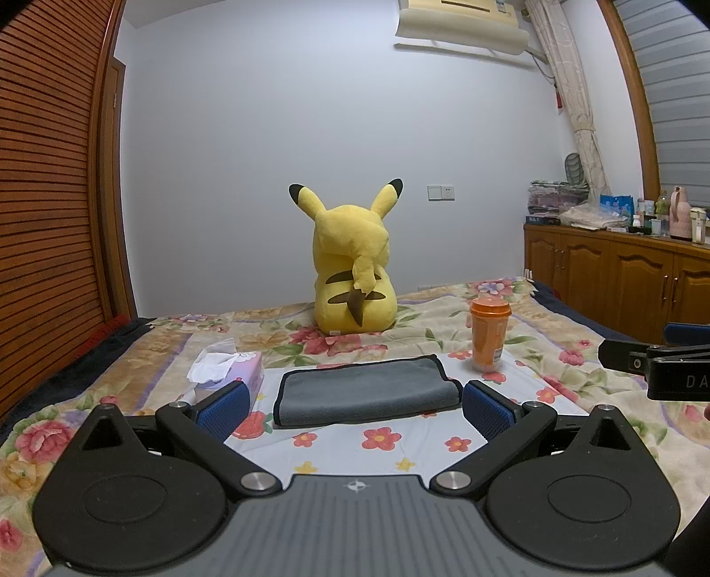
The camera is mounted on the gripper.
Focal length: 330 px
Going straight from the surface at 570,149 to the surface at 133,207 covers 110.8 inches.
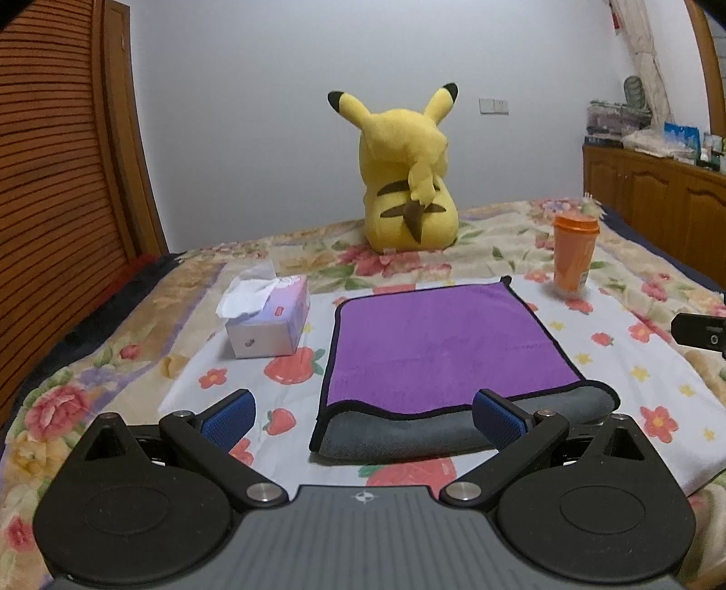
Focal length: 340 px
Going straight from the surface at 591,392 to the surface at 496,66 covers 70.5 inches.
